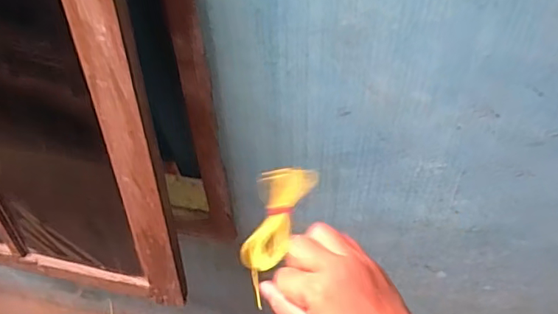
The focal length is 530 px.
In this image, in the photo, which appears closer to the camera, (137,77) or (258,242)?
(258,242)

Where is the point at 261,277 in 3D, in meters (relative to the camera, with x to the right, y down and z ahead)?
(-0.015, 0.105, 0.465)

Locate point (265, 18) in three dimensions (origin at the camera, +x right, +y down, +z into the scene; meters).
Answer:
(-0.014, -0.148, 0.572)

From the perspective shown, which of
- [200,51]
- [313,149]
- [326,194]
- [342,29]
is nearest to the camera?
[342,29]

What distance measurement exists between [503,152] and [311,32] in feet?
0.903

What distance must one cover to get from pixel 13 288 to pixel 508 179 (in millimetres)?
1495

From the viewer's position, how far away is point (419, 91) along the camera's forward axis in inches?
23.56

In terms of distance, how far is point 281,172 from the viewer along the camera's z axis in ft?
1.514

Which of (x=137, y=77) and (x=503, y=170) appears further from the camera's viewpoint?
(x=503, y=170)

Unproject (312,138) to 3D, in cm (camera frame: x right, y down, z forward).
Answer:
(4.5, -2.4, 71.0)

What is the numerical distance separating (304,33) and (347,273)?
10.79 inches

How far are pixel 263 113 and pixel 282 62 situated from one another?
0.096 metres

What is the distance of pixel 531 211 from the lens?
719 mm

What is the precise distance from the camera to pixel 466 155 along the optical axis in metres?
0.663

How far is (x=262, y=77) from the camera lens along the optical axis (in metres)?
0.640

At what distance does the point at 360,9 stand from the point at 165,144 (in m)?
0.545

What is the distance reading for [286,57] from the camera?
60.8 centimetres

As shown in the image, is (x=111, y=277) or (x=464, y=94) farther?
(x=111, y=277)

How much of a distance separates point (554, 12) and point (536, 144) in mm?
177

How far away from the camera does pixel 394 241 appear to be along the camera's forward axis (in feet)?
2.833

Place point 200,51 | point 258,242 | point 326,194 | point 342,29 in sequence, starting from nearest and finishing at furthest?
point 258,242, point 342,29, point 200,51, point 326,194

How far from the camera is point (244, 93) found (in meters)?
0.671

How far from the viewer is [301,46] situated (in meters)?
0.591
